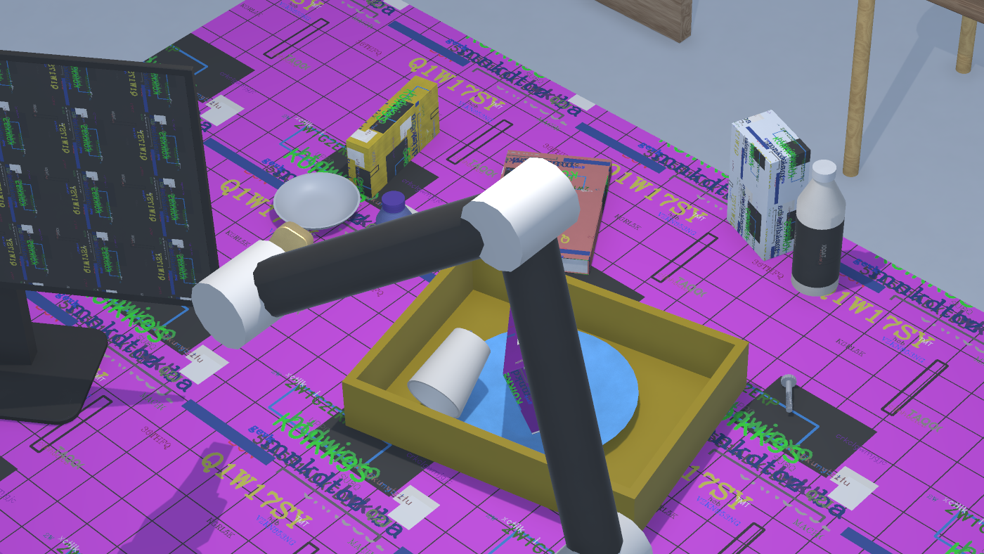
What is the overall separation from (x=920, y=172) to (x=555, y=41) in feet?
2.488

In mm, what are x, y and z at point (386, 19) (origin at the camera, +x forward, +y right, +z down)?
(3680, -156, -383)

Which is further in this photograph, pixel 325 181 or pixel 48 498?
pixel 325 181

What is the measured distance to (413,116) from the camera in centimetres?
339.1

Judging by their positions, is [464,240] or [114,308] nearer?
[464,240]

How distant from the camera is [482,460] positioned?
2947 mm

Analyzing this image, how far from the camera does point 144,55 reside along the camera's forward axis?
15.407 feet

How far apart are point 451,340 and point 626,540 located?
0.409 meters

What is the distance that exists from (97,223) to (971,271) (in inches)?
70.54

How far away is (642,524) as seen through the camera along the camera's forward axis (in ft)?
9.503

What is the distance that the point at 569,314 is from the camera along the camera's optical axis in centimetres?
255.0

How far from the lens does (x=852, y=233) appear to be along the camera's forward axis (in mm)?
4264

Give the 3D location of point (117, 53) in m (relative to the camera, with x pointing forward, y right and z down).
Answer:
(4.701, -0.710, -0.423)

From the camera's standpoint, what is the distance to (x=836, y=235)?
10.305 ft

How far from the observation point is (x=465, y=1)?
15.757ft

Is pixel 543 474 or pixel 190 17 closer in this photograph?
pixel 543 474

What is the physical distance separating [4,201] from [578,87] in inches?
72.20
